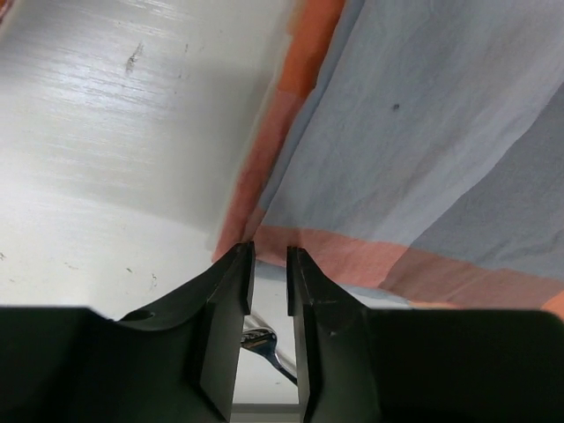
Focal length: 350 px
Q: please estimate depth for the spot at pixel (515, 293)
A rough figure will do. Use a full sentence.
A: Looking through the camera, the spot at pixel (515, 293) is about 7 in away.
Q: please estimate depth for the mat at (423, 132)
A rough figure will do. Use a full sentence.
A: Looking through the camera, the mat at (423, 132) is about 5 in away.
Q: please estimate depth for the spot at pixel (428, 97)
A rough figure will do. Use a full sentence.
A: Looking through the camera, the spot at pixel (428, 97) is about 4 in away.
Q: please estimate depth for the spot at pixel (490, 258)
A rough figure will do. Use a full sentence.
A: Looking through the camera, the spot at pixel (490, 258) is about 6 in away.
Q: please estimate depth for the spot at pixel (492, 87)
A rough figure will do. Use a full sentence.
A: Looking through the camera, the spot at pixel (492, 87) is about 4 in away.
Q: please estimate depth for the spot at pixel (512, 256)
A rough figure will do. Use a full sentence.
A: Looking through the camera, the spot at pixel (512, 256) is about 6 in away.
